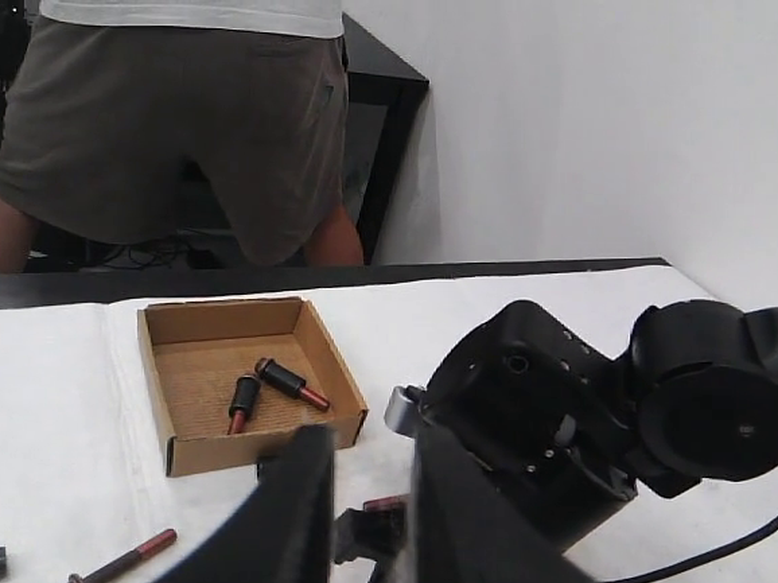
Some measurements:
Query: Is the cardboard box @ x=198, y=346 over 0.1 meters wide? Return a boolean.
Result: true
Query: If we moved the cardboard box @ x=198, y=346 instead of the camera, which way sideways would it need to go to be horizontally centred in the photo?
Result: right
